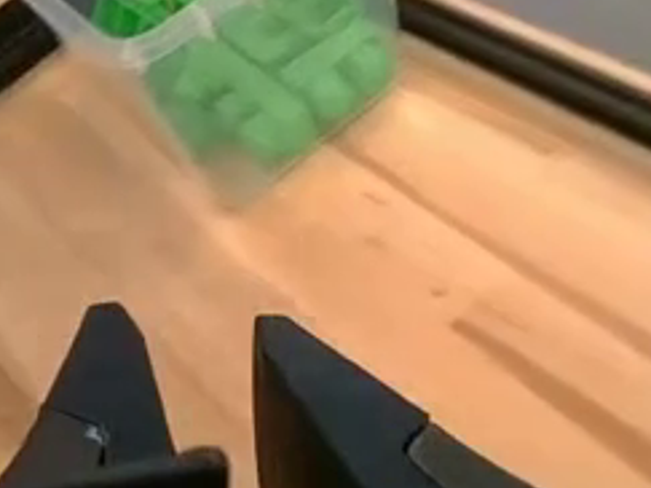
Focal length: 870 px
From the viewpoint of this photo, the point at (478, 197) is 481 millimeters away.
From the lens, the point at (368, 113) is about 537 millimeters away.
The distance from the camera to the point at (360, 454) is 74 millimeters.
A string stretched from the point at (478, 197) to the point at (368, 113) would measure 94 millimeters.
The camera's distance to the point at (588, 38) comes out to 1707 millimeters.
The point at (641, 261) is at a depth of 439 millimeters.
